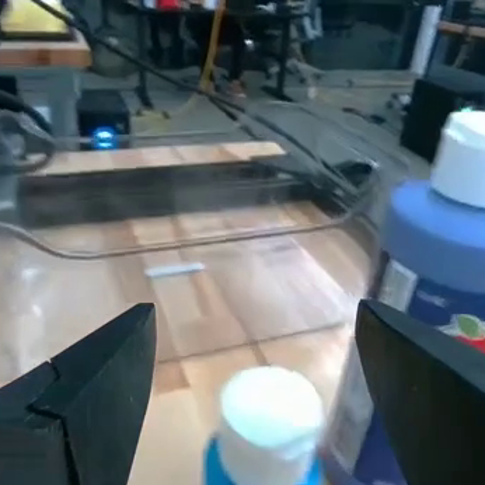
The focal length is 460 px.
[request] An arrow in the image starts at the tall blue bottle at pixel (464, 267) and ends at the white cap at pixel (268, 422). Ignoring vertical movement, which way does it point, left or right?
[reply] Left.
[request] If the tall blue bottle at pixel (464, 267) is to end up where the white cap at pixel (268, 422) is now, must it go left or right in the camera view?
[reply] Left.
